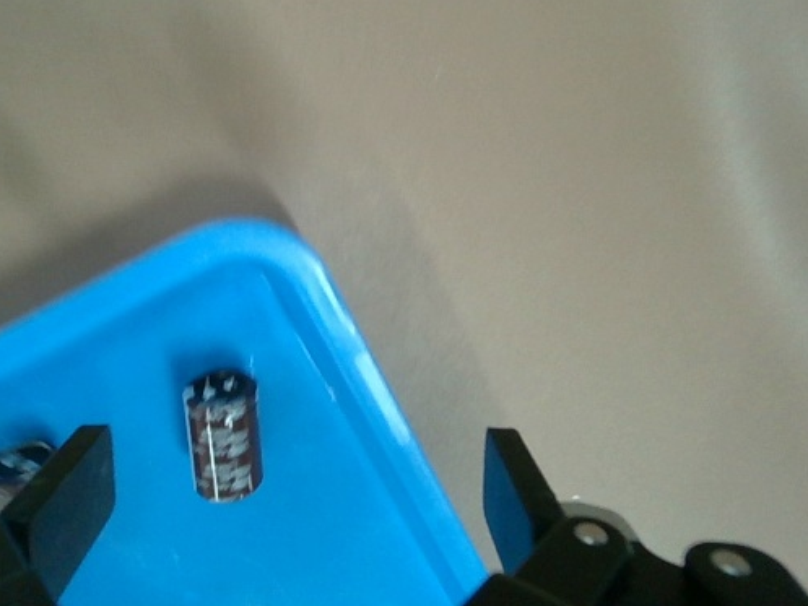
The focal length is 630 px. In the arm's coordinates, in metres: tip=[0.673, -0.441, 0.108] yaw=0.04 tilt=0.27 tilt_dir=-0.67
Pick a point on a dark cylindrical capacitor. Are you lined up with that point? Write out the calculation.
Dark cylindrical capacitor: pixel (220, 397)
Where the gripper would land: (262, 310)
Error right in the picture ≈ -0.020 m
Error up in the picture ≈ -0.027 m
Picture right, in the arm's axes = (cos(yaw), sin(yaw)) = (cos(0.04), sin(0.04)) = (0.999, 0.040)
Picture up, in the arm's axes = (-sin(yaw), cos(yaw)) = (-0.040, 0.999)
Move = error right · picture right + error up · picture up = -0.020 · (0.999, 0.040) + (-0.027) · (-0.040, 0.999) = (-0.019, -0.028) m
New position = tip + move = (0.673, -0.441) + (-0.019, -0.028) = (0.654, -0.469) m
Distance to move = √((-0.019)² + (-0.028)²) = 0.034 m
Lined up (within 0.02 m)? 0.034 ≥ 0.02, so no
